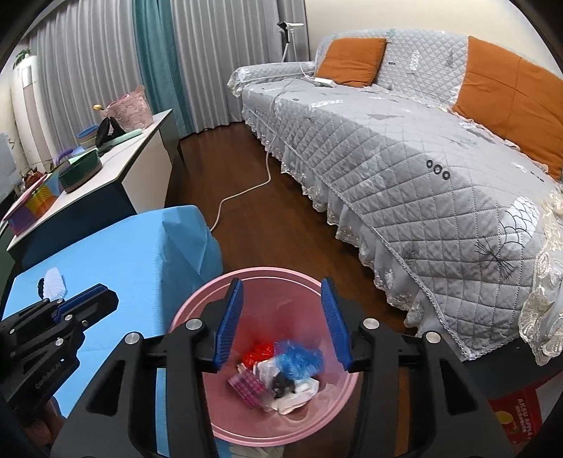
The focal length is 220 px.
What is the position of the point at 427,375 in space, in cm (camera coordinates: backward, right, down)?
(-4.7, 4.8, 4.7)

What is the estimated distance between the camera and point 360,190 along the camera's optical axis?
1.550ft

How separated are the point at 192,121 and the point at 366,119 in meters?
1.984

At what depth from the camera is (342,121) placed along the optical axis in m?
0.453

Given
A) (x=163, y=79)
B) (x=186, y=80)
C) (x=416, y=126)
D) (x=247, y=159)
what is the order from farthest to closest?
1. (x=186, y=80)
2. (x=163, y=79)
3. (x=247, y=159)
4. (x=416, y=126)

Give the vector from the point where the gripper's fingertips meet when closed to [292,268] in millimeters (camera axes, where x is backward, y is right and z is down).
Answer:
(-534, 32, 79)

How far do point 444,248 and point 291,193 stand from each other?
74.8 cm

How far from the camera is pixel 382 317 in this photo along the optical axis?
0.506m

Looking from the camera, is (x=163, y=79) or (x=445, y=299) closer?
(x=445, y=299)

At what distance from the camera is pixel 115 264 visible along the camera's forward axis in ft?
0.975

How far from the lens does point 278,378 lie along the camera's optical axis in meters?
0.345

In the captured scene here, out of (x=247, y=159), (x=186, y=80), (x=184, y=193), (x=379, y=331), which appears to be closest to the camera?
(x=379, y=331)

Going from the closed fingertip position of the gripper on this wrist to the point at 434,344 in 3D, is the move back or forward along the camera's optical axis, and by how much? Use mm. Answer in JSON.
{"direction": "back", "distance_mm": 71}

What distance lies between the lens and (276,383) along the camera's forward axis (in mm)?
340

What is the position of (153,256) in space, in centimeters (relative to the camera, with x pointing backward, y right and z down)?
(-30.4, -20.7, 4.1)

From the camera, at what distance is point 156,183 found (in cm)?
63.0

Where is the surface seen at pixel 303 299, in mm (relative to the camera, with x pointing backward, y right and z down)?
(-316, 33, 103)

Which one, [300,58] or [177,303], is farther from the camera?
[300,58]

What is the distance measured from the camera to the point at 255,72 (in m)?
1.326

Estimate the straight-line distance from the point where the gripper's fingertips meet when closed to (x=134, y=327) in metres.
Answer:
0.228

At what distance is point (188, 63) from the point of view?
143.9cm

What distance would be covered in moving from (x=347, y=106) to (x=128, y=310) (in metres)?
0.666

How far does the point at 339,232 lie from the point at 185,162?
1280mm

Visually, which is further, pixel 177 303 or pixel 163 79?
pixel 163 79

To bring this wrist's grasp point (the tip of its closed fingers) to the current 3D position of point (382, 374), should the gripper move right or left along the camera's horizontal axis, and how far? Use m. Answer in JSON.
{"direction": "right", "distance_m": 0.030}

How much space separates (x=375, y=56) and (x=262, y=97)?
701mm

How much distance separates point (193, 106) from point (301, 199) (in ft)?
5.445
